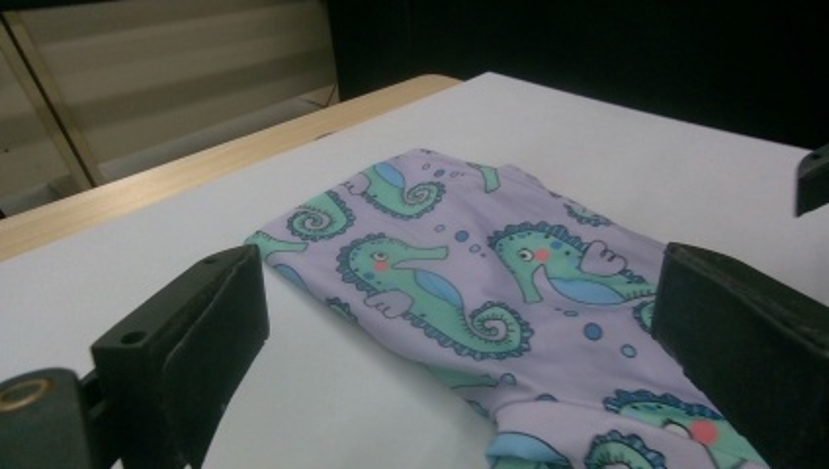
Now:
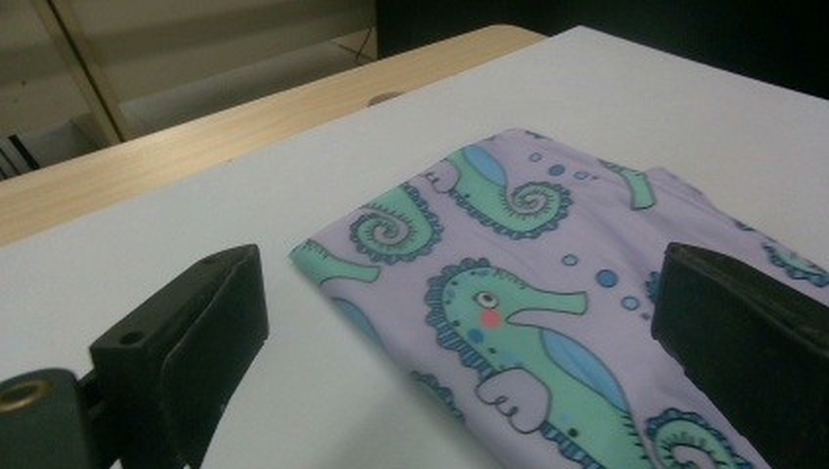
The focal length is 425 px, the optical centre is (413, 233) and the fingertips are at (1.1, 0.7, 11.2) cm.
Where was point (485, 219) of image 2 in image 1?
[386, 210]
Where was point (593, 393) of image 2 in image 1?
[442, 300]
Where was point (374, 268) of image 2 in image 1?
[303, 244]
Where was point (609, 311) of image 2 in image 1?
[461, 255]
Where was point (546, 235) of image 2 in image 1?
[426, 215]
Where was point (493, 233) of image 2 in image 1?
[391, 217]
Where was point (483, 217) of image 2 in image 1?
[385, 209]
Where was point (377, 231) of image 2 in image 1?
[307, 222]
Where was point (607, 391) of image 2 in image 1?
[451, 299]
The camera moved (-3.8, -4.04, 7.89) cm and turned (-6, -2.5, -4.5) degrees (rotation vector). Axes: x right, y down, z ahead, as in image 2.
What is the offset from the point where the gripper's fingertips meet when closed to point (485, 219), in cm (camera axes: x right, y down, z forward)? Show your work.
Same point in image 1: (386, 210)
Lens distortion: small
Corrected for the turn = (386, 210) rotated by (6, 2.5, 4.5) degrees = (408, 164)
Disparity in x = 408 − 485 = -77 px
Pixels from centre = 408 − 413 = -5 px
Depth = (focal length × move right − pixels from centre × move ahead) ÷ disparity = (425 × (-3.8) − (-5) × 7.89) ÷ (-77) = (-1615 − (-39.45)) ÷ (-77) = -1575.55 ÷ (-77) = 20.5 cm
Right of the camera = (x − centre x) × depth ÷ focal length = (485 − 413) × 20.5 ÷ 425 = 3.5 cm
Down from the camera = (y − centre y) × depth ÷ focal length = (219 − 233) × 20.5 ÷ 425 = -0.7 cm
From the fingertips = (right, down, depth) − fingertips = (3.5, -0.7, 20.5) − (1.1, 0.7, 11.2) = (2.4, -1.4, 9.3) cm
Is that point where the fingertips would close? no
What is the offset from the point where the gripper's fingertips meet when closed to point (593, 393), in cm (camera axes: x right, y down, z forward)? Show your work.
Same point in image 1: (442, 300)
Lens distortion: small
Corrected for the turn = (442, 300) rotated by (6, 2.5, 4.5) degrees = (457, 258)
Disparity in x = 457 − 593 = -136 px
Pixels from centre = 457 − 413 = 44 px
Depth = (focal length × move right − pixels from centre × move ahead) ÷ disparity = (425 × (-3.8) − 44 × 7.89) ÷ (-136) = (-1615 − 347.16) ÷ (-136) = -1962.16 ÷ (-136) = 14.4 cm
Right of the camera = (x − centre x) × depth ÷ focal length = (593 − 413) × 14.4 ÷ 425 = 6.1 cm
Down from the camera = (y − centre y) × depth ÷ focal length = (393 − 233) × 14.4 ÷ 425 = 5.4 cm
From the fingertips = (right, down, depth) − fingertips = (6.1, 5.4, 14.4) − (1.1, 0.7, 11.2) = (5.0, 4.7, 3.2) cm
Is that point where the fingertips would close? no
